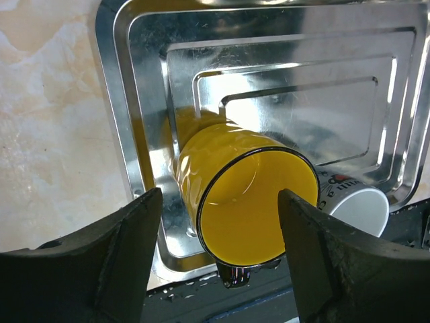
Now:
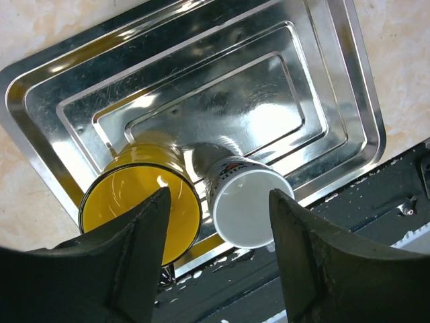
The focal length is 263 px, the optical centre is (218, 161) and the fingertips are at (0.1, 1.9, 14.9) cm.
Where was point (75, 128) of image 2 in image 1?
[173, 79]
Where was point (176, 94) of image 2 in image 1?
[283, 83]
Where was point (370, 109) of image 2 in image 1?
[418, 157]
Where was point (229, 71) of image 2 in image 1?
[335, 80]
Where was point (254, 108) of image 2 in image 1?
[339, 123]
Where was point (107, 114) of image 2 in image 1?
[212, 77]
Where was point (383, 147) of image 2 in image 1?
[413, 193]
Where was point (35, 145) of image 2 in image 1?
[125, 81]
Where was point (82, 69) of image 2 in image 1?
[207, 17]
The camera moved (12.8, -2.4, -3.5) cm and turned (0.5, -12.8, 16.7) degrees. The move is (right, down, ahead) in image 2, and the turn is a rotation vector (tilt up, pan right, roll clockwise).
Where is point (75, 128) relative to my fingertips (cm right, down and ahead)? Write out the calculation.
In image 1: (173, 79)
Lens distortion: small
With the camera's turn undone = (173, 79) rotated by (-0.5, 12.8, -16.7) degrees = (211, 91)
Shift in x = 211 - 75 = 136 px
Pixels from centre = 211 - 218 = -7 px
Depth = (focal length * move right - pixels from centre * move ahead) / shift = (263 * 12.8 - (-7) * (-3.5)) / 136 = (3366.4 - 24.5) / 136 = 3341.9 / 136 = 24.6 cm
Right of the camera: about -13.5 cm
Down from the camera: about -3.2 cm
Offset = (right, down, depth) - fingertips = (-13.5, -3.2, 24.6) - (0.1, 1.9, 14.9) = (-13.6, -5.1, 9.7) cm
Is that point where the fingertips would close? no
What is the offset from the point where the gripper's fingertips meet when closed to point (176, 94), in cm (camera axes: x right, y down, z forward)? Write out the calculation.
In image 1: (283, 83)
Lens distortion: small
With the camera's turn undone = (283, 83) rotated by (-0.5, 12.8, -16.7) degrees = (321, 54)
Shift in x = 321 - 176 = 145 px
Pixels from centre = 321 - 218 = 103 px
Depth = (focal length * move right - pixels from centre * move ahead) / shift = (263 * 12.8 - 103 * (-3.5)) / 145 = (3366.4 - (-360.5)) / 145 = 3726.9 / 145 = 25.7 cm
Right of the camera = (x - centre x) * depth / focal length = (176 - 218) * 25.7 / 263 = -4.1 cm
Down from the camera = (y - centre y) * depth / focal length = (94 - 161) * 25.7 / 263 = -6.5 cm
Offset = (right, down, depth) - fingertips = (-4.1, -6.5, 25.7) - (0.1, 1.9, 14.9) = (-4.2, -8.4, 10.8) cm
Is that point where the fingertips would close? no
